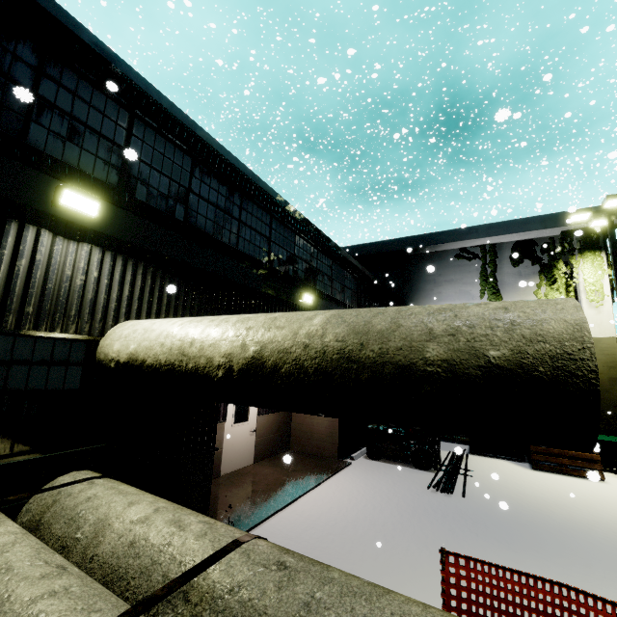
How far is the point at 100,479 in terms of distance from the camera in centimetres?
369

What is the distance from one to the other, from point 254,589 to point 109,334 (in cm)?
374

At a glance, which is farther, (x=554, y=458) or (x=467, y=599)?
(x=554, y=458)

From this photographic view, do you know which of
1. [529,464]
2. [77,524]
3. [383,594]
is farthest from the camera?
[529,464]

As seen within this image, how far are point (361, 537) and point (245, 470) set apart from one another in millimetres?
4416

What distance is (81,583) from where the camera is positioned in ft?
6.71

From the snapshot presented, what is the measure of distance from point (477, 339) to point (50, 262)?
16.0 feet

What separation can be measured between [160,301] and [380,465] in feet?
30.7

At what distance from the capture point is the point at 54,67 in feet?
13.8

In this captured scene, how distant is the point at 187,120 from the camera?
575 centimetres

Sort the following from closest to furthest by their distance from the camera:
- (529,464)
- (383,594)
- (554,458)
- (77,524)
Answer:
(383,594), (77,524), (554,458), (529,464)

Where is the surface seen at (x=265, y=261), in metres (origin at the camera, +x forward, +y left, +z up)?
(8.10, 1.13, 1.23)

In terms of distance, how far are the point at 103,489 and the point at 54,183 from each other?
3817mm

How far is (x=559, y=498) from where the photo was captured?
337 inches

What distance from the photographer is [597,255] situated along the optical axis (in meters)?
13.6

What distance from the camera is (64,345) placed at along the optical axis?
4.14m

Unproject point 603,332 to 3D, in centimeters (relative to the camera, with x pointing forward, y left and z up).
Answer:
(1310, -1255, -100)

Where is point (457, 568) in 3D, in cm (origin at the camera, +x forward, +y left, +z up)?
(359, -173, -302)

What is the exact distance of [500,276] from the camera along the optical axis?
1580cm

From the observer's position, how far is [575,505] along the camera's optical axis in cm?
815

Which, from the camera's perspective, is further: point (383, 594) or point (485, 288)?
point (485, 288)

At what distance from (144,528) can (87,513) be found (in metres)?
0.80

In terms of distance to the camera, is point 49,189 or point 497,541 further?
point 497,541
